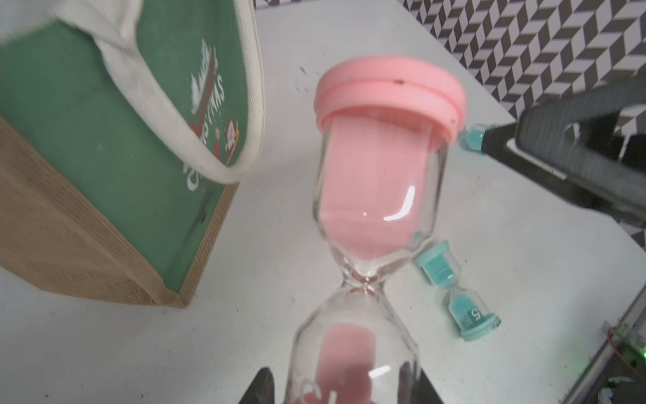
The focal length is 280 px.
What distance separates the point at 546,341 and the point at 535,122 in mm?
357

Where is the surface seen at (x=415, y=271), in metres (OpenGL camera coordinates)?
(0.113, -0.081, -0.347)

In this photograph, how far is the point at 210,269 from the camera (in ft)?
1.004

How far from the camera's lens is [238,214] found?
1.118 feet

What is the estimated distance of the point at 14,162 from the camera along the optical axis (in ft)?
0.334

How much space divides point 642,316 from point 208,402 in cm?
55.5

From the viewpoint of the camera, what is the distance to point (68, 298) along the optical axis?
0.874 ft

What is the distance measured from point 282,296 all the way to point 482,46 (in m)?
0.626

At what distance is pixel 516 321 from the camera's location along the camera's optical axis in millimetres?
346

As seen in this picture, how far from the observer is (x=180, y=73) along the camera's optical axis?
0.172 meters

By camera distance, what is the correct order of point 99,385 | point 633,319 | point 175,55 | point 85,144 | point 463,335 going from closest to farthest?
point 85,144 → point 175,55 → point 99,385 → point 463,335 → point 633,319

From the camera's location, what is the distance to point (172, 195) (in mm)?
209

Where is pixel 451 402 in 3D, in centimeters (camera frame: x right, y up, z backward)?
(13.2, -19.5, -28.7)

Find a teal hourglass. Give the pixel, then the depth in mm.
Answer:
(458, 292), 320 mm

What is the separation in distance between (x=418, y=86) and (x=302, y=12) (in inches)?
23.65

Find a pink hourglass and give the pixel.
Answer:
[375, 184]

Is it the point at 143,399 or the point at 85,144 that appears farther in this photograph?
the point at 143,399

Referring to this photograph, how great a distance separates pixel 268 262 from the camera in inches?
12.61

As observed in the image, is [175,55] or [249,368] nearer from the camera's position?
[175,55]
